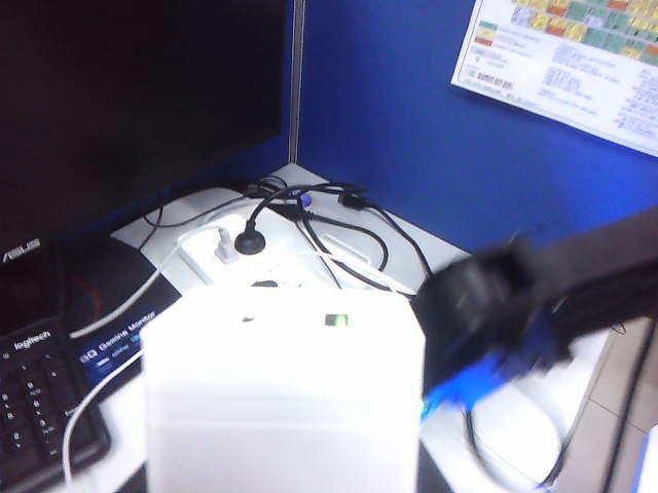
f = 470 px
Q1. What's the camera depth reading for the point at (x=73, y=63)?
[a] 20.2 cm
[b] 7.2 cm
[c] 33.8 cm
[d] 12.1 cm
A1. c

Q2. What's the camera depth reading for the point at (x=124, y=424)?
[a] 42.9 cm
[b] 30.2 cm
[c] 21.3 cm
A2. a

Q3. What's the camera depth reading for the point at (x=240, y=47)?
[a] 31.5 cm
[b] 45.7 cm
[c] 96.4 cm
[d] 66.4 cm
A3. b

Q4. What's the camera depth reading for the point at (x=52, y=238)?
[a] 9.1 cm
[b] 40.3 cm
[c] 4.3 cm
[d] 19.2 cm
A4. b

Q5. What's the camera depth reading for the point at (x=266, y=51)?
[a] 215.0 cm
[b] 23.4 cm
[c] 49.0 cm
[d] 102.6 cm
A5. c

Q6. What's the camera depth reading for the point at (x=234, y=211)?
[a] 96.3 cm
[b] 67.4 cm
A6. b

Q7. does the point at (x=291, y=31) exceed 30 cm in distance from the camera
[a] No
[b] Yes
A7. b

